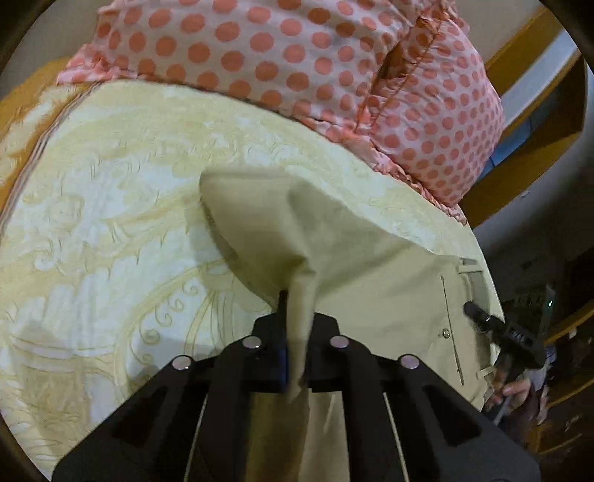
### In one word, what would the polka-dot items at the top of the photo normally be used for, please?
Sleeping

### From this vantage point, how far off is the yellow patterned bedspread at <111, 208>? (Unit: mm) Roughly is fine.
109

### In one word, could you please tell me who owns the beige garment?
Unknown

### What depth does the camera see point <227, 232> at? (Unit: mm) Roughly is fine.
134

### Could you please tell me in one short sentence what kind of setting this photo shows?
It shows a bed with a patterned cover in an indoor room.

